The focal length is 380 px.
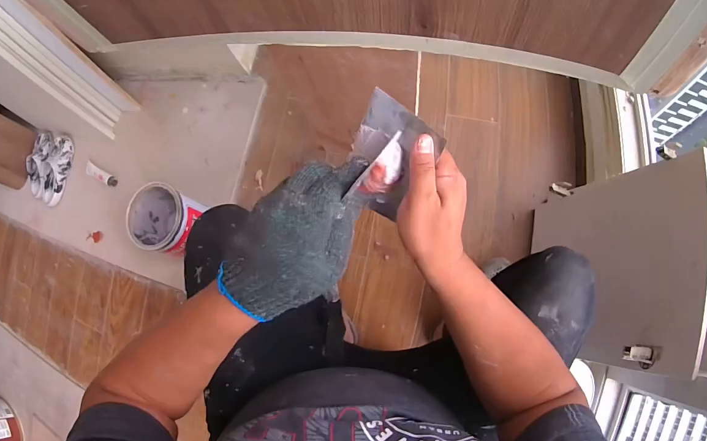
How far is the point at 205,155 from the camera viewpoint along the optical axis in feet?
3.274

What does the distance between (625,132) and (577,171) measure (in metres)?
0.213

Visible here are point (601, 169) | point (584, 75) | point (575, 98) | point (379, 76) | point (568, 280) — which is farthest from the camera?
point (575, 98)

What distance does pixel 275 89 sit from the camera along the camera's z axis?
1.016 metres

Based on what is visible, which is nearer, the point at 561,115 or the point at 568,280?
the point at 568,280

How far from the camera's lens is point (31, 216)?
41.21 inches

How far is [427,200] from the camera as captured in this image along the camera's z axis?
12.82 inches

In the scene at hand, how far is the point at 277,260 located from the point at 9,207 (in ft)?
5.122

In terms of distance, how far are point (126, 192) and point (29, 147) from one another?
63.2 cm

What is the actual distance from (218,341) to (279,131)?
760 millimetres

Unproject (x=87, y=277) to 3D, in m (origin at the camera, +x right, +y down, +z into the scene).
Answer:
(-0.846, 0.205, 0.983)

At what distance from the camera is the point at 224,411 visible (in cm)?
46.5

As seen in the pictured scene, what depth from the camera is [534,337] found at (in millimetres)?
339

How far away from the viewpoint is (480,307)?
345mm

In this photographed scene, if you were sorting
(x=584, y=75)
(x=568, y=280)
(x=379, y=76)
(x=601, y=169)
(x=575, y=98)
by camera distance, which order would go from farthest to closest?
1. (x=575, y=98)
2. (x=601, y=169)
3. (x=379, y=76)
4. (x=568, y=280)
5. (x=584, y=75)

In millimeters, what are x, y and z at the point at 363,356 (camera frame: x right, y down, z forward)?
(16, 178, 468)

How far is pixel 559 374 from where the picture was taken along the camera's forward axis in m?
0.326

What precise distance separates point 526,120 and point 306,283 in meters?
0.861

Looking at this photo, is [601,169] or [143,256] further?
[143,256]

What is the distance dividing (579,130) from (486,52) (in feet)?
2.405

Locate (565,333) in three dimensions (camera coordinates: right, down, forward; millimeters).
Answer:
(257, 139, 385)

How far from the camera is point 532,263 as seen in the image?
0.445m
